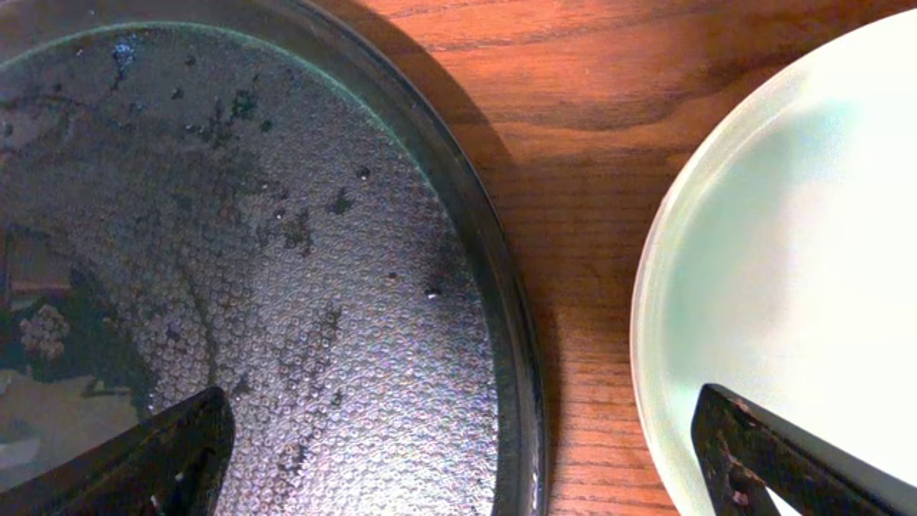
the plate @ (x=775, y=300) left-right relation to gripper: right
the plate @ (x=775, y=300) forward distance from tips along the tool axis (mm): 56
